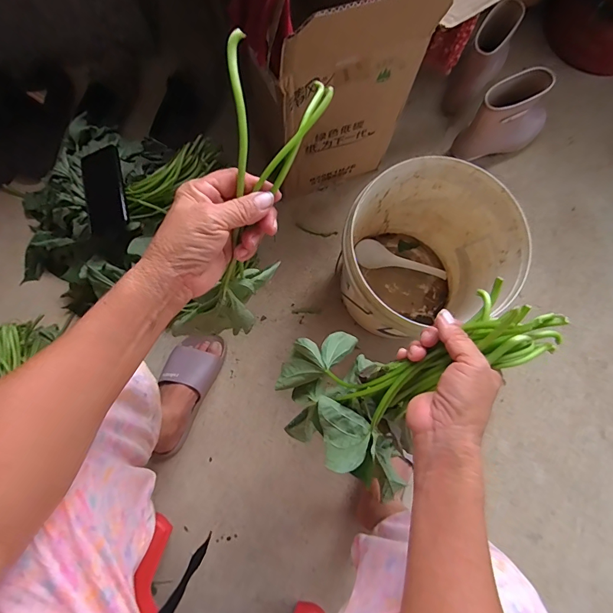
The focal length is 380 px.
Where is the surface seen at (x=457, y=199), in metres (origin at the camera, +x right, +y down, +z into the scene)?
(0.249, -0.177, 0.633)

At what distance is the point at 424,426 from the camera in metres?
0.296

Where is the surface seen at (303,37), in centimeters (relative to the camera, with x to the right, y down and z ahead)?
(-0.3, -28.8, 41.0)

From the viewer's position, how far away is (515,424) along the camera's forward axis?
2.456 feet

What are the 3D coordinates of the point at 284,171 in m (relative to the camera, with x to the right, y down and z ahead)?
(-0.018, -0.108, 0.306)

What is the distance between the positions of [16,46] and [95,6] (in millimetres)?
224

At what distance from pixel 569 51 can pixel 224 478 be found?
3.802 ft

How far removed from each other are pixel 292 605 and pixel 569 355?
70.8cm

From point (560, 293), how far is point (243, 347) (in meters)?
0.663

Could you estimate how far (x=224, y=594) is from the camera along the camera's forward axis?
0.668 metres

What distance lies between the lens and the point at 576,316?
0.791 meters

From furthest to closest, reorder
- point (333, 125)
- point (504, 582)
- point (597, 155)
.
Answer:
point (597, 155) → point (333, 125) → point (504, 582)

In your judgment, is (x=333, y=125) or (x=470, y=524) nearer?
(x=470, y=524)

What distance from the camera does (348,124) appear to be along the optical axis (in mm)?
633

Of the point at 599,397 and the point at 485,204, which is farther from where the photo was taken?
the point at 599,397

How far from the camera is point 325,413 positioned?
0.389 meters

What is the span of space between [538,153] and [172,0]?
839 millimetres

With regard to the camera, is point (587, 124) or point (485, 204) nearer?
point (485, 204)

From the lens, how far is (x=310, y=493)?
2.332 feet

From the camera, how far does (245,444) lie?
0.730 metres

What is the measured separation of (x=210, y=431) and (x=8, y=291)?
1.615 ft

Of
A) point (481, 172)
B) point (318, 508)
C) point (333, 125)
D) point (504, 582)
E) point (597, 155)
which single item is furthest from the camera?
point (597, 155)

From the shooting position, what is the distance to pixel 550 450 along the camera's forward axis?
2.413ft
